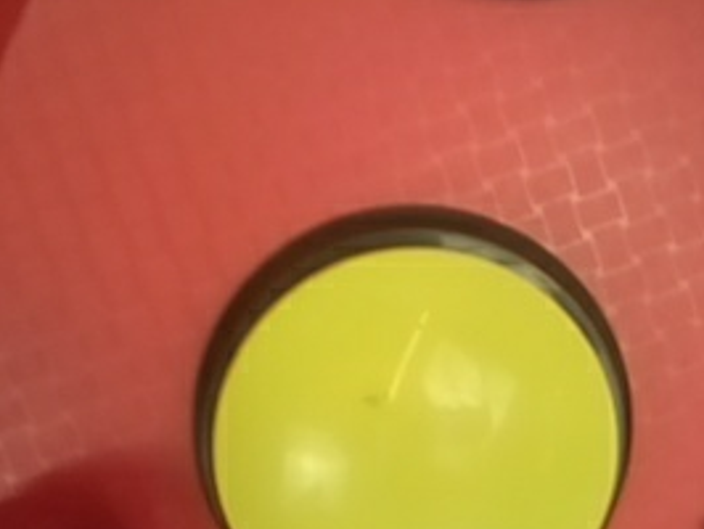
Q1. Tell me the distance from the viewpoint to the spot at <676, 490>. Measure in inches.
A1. The depth is 6.9 in.

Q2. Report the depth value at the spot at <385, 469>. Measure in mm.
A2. It's about 142 mm away.

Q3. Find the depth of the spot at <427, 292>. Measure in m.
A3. I'd estimate 0.145 m.

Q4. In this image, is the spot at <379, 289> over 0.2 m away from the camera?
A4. no

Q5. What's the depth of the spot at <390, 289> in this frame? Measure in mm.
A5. Close to 145 mm.

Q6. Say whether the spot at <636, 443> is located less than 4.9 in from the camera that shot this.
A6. no

